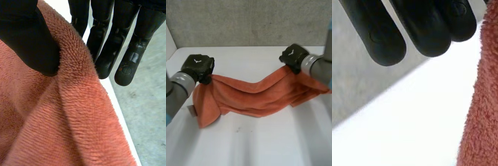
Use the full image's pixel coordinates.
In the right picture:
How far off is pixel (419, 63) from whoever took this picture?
about 68.7 centimeters
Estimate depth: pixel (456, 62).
about 57.1 centimeters
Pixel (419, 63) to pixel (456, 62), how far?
about 13.6 centimeters
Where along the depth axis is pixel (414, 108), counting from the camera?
about 51.6 centimeters
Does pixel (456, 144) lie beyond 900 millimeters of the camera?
no
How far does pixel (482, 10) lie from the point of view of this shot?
about 68.8 centimeters
